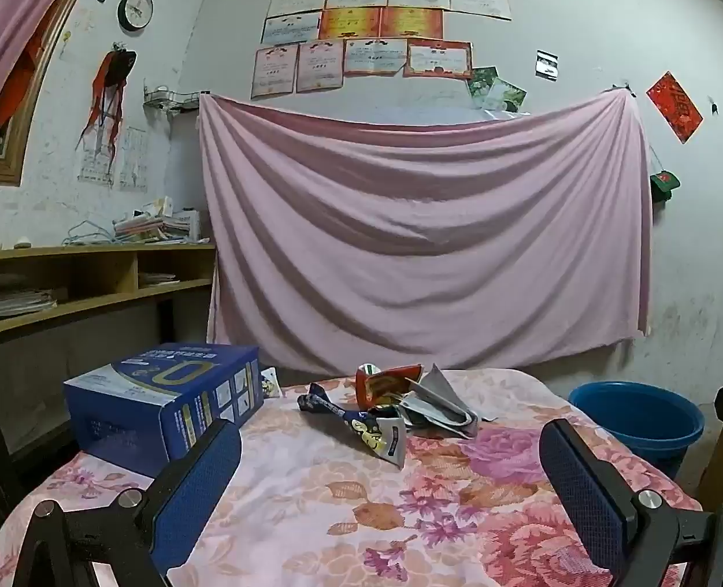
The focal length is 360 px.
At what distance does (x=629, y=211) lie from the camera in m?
1.114

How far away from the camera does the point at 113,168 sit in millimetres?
1048

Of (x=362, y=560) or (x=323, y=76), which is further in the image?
(x=323, y=76)

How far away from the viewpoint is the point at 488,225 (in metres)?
1.225

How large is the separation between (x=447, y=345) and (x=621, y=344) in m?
0.822

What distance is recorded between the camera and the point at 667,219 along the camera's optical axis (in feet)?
3.761

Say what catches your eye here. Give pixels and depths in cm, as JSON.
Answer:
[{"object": "table", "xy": [327, 538], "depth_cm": 18.1}]

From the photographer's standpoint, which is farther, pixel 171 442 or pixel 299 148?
pixel 299 148

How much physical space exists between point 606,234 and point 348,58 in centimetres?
127.4

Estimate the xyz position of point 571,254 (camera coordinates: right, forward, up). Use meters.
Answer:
(0.792, 1.177, 0.162)

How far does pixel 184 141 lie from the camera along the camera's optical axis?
1.368 m

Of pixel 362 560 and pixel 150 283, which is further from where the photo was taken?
pixel 150 283

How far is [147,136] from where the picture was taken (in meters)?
1.210

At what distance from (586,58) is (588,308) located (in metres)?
1.185

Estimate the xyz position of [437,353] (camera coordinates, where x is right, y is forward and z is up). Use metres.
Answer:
(0.271, 1.242, -0.214)

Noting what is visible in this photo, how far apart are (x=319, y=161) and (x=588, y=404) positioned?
1.155 metres

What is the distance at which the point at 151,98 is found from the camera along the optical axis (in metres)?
1.134

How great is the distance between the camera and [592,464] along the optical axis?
0.225ft
